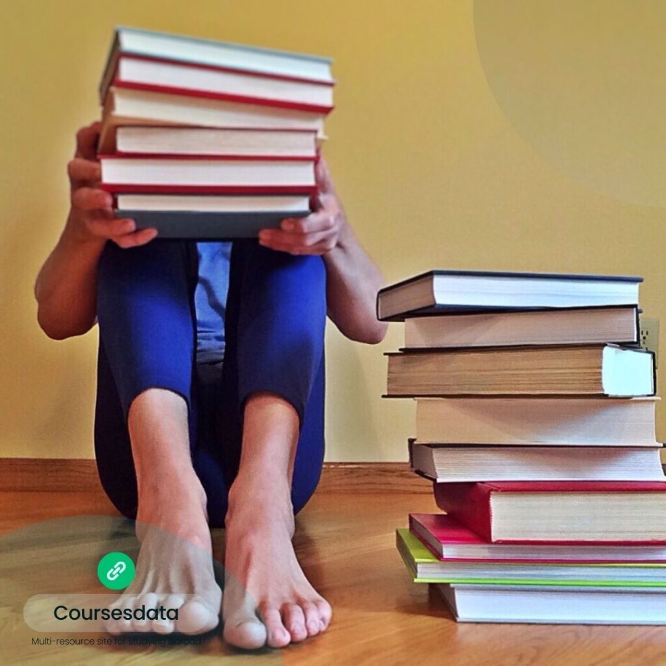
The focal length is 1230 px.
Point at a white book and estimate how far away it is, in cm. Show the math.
Location: (501, 293)
Edge pixels: (377, 296), (637, 288)
Span in pixels = sqrt((637 - 377)^2 + (296 - 288)^2) = 260 px
True span ≈ 25.5 cm
Distance from the camera = focal length * true span / span in pixels = 1230 * 25.5 / 260 = 120.6 cm
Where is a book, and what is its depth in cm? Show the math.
Location: (523, 371)
Edge pixels: (389, 372), (653, 371)
Span in pixels = sqrt((653 - 389)^2 + (372 - 371)^2) = 264 px
True span ≈ 25.4 cm
Distance from the camera = focal length * true span / span in pixels = 1230 * 25.4 / 264 = 118.3 cm
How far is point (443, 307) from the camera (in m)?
1.20
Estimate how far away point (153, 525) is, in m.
1.16
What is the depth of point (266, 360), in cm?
126.4
